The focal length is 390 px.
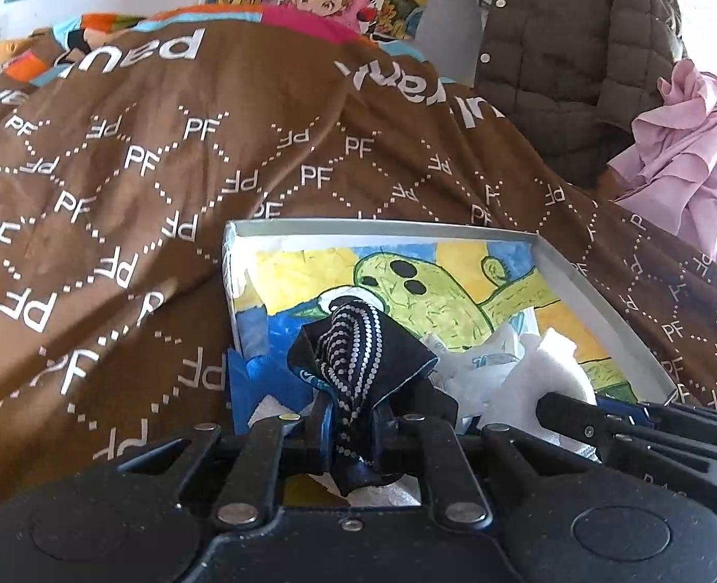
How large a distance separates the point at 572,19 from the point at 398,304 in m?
0.690

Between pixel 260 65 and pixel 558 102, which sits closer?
pixel 260 65

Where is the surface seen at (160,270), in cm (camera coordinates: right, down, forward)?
(-14.0, -1.6, 24.9)

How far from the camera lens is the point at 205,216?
30.8cm

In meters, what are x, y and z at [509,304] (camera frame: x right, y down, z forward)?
(0.147, 0.012, 0.358)

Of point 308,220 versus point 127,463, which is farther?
point 308,220

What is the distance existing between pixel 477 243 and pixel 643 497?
37.2 cm

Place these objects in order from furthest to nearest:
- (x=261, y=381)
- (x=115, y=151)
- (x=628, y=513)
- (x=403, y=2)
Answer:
(x=403, y=2)
(x=115, y=151)
(x=261, y=381)
(x=628, y=513)

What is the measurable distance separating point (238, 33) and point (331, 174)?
25.8 centimetres

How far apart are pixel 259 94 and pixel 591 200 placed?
1.453 feet

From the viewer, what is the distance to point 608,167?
55.1 cm

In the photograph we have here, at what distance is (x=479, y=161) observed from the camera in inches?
18.88

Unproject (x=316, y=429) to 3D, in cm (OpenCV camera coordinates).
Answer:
(-1.2, 3.8, 10.1)

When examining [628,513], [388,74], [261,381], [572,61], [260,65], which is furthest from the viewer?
[572,61]

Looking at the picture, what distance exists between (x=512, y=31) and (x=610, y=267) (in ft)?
1.745

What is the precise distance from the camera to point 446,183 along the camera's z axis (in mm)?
419

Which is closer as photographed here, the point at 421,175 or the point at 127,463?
the point at 127,463

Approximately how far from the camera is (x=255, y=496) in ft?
0.204

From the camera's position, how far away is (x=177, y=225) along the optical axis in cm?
29.1

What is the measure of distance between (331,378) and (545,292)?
335mm

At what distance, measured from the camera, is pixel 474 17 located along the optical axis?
0.843 metres

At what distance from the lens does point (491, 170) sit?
0.479m

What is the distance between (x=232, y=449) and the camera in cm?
8.7
